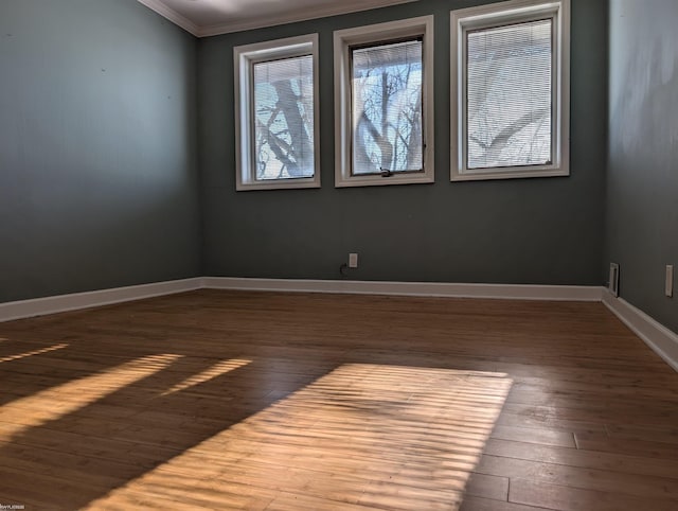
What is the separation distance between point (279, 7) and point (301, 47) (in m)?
0.36

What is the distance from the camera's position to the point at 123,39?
11.7 feet

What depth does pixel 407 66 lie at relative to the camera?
3846 millimetres

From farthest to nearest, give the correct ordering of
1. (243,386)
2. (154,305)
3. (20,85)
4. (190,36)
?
(190,36) > (154,305) > (20,85) > (243,386)

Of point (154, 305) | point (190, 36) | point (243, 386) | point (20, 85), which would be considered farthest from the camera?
point (190, 36)

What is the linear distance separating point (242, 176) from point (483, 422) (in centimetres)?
359

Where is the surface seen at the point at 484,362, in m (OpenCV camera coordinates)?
(0.56, 0.41, 1.75)

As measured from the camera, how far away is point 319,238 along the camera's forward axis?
4.07 metres

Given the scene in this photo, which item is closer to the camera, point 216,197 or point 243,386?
point 243,386

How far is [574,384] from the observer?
1.47 metres

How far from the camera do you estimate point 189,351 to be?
196 centimetres

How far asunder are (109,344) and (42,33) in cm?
219

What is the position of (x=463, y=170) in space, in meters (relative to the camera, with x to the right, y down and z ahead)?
(1.00, -0.69, 3.68)

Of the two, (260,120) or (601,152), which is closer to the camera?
(601,152)

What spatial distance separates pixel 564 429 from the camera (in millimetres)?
1122

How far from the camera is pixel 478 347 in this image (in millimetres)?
1994

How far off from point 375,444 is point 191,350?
1177 mm

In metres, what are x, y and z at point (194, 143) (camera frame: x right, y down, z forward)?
(-1.39, -1.07, 4.38)

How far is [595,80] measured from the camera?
333 cm

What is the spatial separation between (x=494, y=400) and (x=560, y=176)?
2.61 meters

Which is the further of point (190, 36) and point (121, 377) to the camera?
point (190, 36)

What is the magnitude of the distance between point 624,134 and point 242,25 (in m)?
3.33

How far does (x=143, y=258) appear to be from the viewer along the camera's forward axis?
378 centimetres
